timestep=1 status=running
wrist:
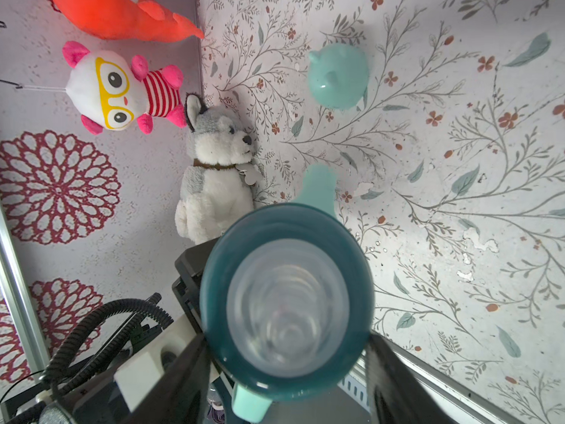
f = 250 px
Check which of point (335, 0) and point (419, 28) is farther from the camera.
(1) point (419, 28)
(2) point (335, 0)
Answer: 2
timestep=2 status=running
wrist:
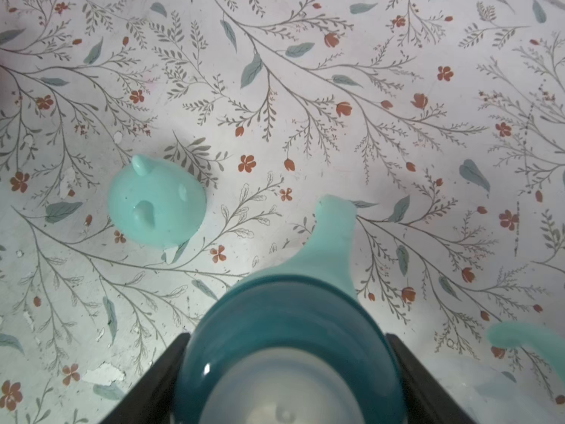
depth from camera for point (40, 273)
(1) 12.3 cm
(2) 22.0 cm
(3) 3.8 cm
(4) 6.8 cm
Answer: 2
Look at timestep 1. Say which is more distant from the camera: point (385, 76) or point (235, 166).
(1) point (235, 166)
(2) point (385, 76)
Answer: 1
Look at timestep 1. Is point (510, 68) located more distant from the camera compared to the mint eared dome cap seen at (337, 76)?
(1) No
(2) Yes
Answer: 1
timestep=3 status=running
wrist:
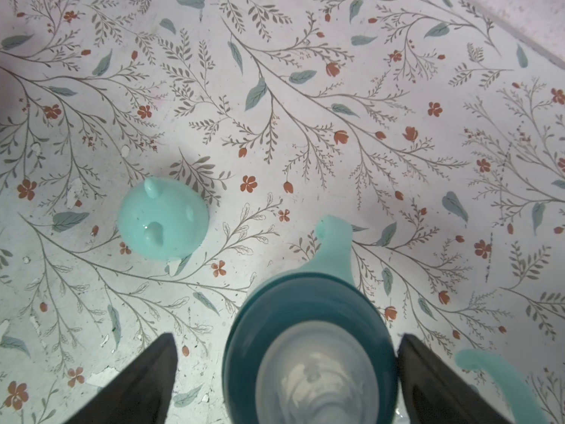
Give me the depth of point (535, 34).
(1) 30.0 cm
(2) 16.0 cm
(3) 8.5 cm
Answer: 1
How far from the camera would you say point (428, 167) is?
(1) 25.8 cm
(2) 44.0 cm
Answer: 1
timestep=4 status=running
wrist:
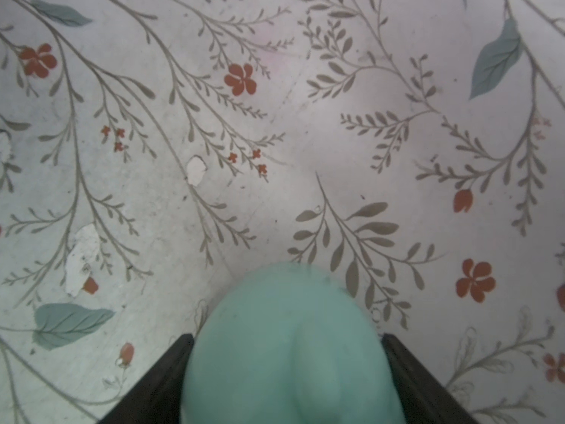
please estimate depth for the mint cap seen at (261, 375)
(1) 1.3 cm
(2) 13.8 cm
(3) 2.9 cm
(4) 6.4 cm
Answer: 4
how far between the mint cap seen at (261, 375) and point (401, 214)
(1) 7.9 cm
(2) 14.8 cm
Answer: 1
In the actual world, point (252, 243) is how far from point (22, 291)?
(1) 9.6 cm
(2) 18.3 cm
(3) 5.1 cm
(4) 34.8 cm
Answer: 1
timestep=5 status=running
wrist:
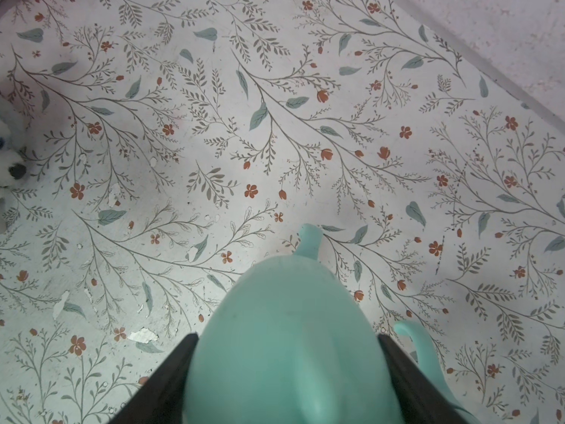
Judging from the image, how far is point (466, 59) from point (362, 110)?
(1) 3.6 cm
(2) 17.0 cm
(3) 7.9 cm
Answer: 2
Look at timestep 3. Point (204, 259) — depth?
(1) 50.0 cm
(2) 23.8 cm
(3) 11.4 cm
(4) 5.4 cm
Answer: 2
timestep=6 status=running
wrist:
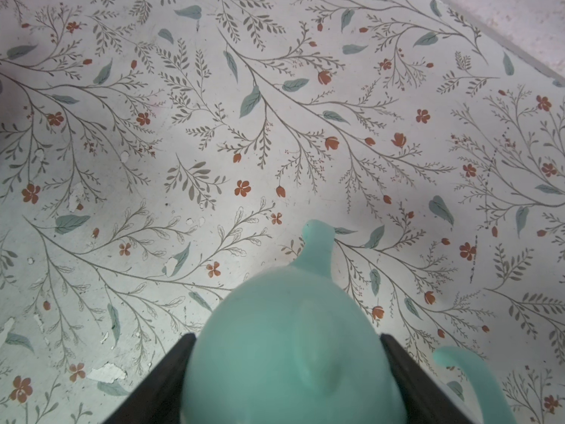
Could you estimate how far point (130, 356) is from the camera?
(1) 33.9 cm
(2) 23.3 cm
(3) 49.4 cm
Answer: 2
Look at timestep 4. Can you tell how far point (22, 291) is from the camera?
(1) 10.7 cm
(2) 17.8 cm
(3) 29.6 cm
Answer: 1
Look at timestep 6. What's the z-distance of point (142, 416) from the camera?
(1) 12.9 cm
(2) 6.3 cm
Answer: 2
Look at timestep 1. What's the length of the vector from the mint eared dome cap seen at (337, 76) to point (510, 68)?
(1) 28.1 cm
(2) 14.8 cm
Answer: 2
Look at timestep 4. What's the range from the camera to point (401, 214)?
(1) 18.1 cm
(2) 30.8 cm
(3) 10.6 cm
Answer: 3
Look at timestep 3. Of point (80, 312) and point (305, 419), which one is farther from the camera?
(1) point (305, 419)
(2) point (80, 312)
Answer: 2
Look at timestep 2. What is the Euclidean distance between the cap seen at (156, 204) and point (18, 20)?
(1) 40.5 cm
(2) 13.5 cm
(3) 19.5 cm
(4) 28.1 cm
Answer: 4
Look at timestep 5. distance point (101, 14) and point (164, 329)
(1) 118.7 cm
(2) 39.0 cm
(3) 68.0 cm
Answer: 2
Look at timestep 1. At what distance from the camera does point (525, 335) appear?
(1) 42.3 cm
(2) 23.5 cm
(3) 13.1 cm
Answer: 2
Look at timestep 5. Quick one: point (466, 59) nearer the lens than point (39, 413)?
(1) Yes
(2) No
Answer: 2
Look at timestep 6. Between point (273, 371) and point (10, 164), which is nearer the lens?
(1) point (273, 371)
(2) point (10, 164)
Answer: 1
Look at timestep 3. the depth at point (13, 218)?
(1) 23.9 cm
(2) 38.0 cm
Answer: 1
